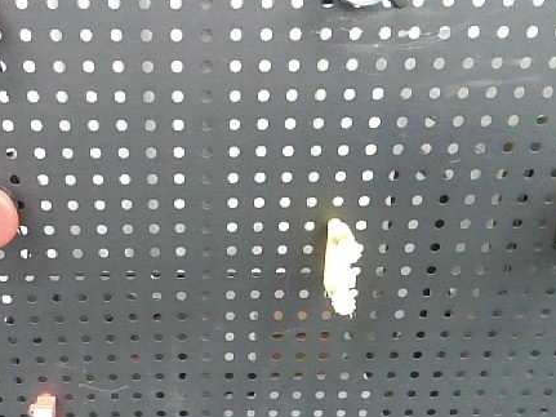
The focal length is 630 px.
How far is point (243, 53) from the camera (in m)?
0.341
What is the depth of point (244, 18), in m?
0.336
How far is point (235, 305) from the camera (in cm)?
41.1
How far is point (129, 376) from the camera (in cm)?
43.3
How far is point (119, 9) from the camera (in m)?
0.331
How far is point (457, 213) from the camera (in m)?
0.389
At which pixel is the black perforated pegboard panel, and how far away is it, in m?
(179, 152), 0.366 m
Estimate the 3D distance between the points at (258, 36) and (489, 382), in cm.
28.1
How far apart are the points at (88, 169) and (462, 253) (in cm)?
23.8
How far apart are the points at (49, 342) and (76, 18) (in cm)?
20.1
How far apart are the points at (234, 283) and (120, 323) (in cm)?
7.9
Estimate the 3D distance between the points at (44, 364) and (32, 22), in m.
0.213
